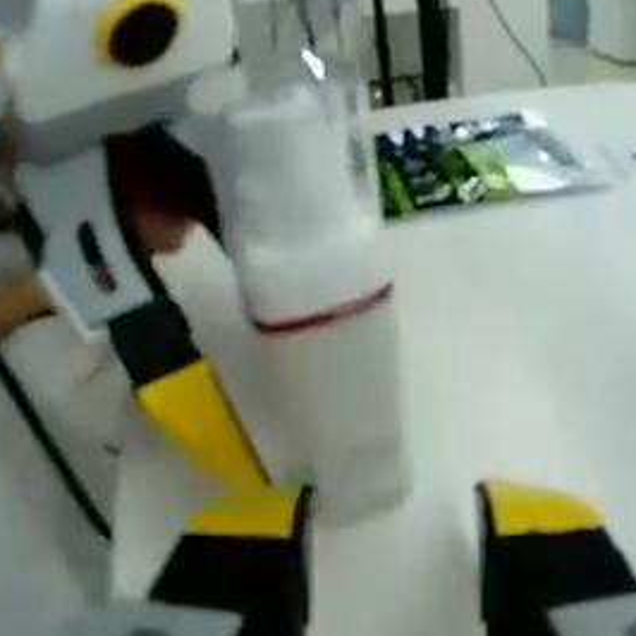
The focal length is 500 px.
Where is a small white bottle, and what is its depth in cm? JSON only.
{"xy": [302, 209], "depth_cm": 9.4}
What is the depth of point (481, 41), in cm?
180.4
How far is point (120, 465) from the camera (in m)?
0.16
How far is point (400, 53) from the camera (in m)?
2.01
